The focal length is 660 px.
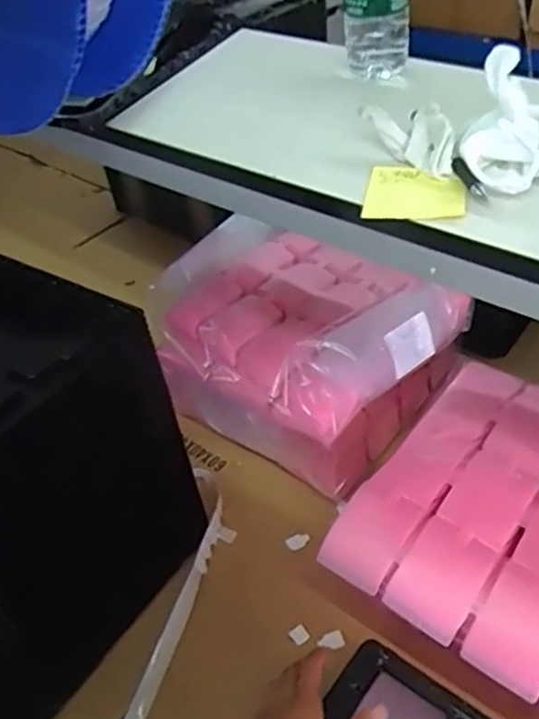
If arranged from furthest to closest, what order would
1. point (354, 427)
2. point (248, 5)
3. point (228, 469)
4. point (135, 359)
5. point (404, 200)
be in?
1. point (248, 5)
2. point (228, 469)
3. point (354, 427)
4. point (135, 359)
5. point (404, 200)

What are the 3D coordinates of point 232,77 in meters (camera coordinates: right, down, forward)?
(-0.040, -0.307, 0.716)

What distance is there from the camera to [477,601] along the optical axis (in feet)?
2.00

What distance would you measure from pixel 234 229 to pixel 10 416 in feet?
1.73

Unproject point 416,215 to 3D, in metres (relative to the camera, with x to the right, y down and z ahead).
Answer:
(0.109, -0.107, 0.483)

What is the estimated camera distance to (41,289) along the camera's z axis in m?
0.66

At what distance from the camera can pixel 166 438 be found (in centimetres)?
71.1

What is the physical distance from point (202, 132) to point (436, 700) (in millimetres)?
605

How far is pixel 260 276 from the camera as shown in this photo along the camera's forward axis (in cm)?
93.6

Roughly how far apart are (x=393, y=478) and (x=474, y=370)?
0.21m

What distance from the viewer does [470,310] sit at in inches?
35.26

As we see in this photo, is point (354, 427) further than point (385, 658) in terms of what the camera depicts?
Yes

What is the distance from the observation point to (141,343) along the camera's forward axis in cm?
60.7

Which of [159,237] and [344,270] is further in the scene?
[159,237]

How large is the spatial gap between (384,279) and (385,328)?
0.12 metres

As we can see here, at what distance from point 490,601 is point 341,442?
0.822 feet

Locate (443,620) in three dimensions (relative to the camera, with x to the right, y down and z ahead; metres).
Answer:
(0.162, 0.243, 0.611)

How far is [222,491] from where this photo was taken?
882mm

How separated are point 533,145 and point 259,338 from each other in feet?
1.47

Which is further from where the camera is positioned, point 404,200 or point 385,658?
point 385,658

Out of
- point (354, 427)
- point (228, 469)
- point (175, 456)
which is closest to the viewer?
point (175, 456)

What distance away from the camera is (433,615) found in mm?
615

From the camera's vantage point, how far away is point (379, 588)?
2.075 ft
